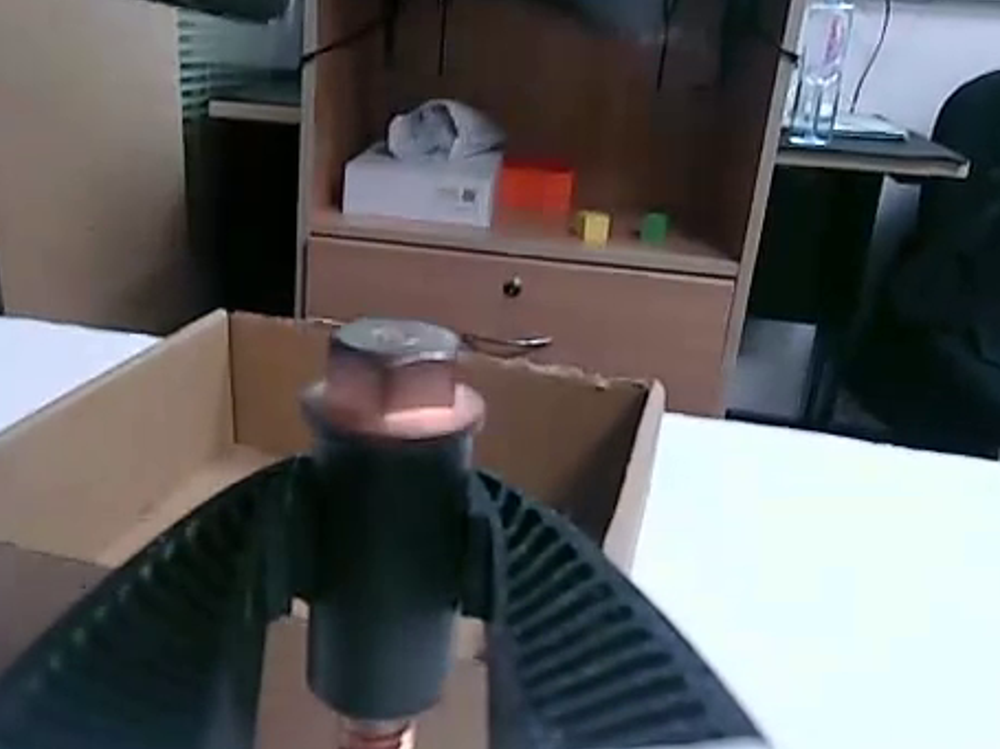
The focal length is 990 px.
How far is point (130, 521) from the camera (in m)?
0.289
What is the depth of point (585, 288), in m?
0.929
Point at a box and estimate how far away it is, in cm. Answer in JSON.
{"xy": [425, 189], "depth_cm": 100.0}
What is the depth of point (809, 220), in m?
1.368
